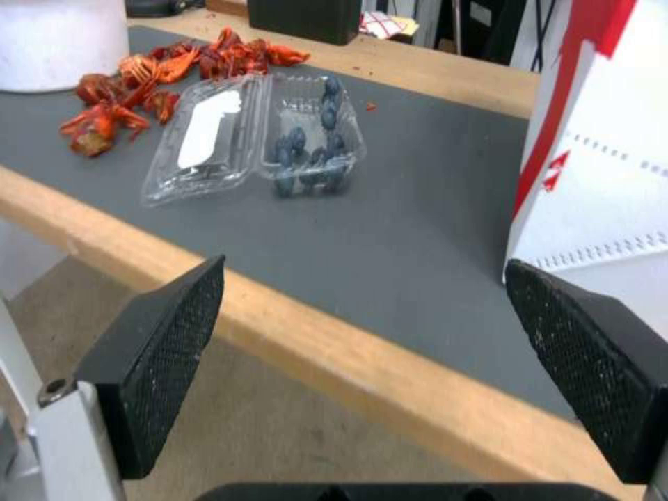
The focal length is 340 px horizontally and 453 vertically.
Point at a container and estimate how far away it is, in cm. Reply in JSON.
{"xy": [330, 21], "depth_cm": 67.2}
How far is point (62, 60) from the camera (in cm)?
42.7
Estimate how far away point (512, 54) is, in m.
2.050
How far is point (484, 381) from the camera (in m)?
0.210
